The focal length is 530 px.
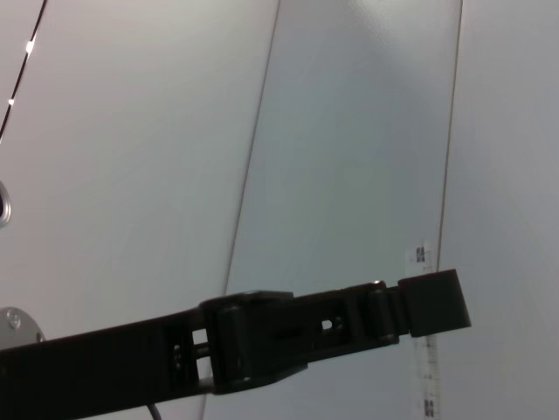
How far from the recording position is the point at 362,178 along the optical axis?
692 millimetres

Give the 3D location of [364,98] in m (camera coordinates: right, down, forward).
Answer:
(0.110, -0.157, 0.738)

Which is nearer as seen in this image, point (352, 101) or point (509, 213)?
point (509, 213)

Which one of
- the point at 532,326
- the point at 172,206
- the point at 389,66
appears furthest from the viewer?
the point at 172,206

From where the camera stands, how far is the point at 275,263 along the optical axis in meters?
0.782

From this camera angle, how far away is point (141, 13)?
826 millimetres

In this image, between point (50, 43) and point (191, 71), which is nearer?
point (50, 43)

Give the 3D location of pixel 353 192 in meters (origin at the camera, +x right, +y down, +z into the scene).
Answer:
(0.090, -0.024, 0.697)

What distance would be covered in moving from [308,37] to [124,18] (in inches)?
11.78

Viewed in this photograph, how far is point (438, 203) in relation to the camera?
586 millimetres

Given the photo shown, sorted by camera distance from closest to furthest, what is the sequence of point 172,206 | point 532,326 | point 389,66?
point 532,326 → point 389,66 → point 172,206

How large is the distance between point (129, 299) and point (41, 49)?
369 mm

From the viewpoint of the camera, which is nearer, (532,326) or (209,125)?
(532,326)

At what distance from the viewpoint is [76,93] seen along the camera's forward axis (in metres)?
0.754

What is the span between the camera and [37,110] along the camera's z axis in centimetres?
72.0

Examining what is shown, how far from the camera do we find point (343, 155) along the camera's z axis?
737 millimetres

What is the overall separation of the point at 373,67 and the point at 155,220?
39.3 cm

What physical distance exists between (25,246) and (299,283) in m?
0.363

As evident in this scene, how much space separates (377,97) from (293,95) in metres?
0.204

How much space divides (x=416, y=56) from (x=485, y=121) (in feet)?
0.522

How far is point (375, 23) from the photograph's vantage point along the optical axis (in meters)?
0.771

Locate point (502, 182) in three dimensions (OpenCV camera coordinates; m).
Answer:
(0.217, -0.029, 0.533)

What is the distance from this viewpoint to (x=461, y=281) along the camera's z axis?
534mm
